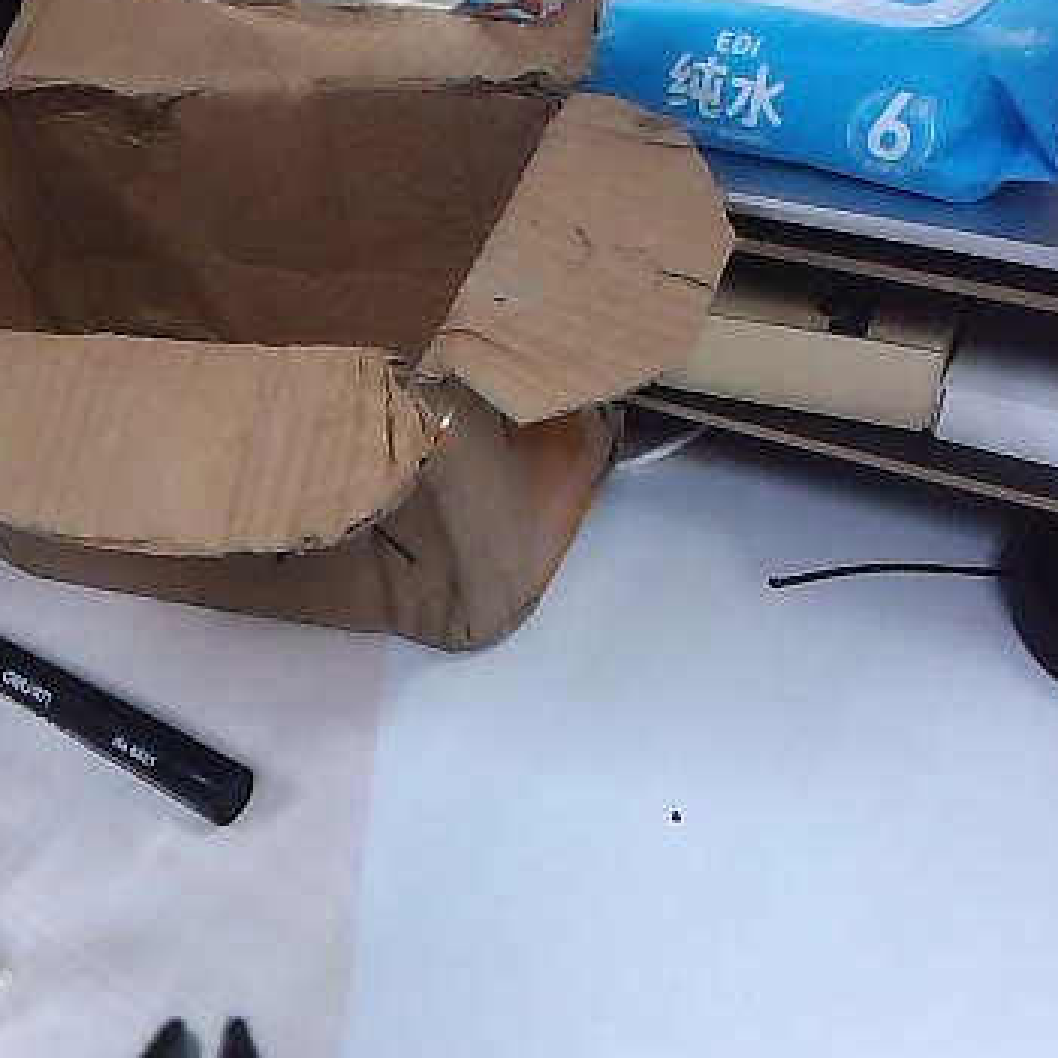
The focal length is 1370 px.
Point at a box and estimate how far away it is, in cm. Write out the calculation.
Pixel: (260, 305)
Opposite edges: (165, 594), (269, 3)
Apparent size = √((269 − 165)² + (594 − 3)²) = 600 px
Physical size ≈ 19.6 cm
Depth = focal length × physical size / apparent size = 1370 × 19.6 / 600 = 44.8 cm
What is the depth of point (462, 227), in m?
0.418
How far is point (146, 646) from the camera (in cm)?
45.2
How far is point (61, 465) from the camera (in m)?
0.342
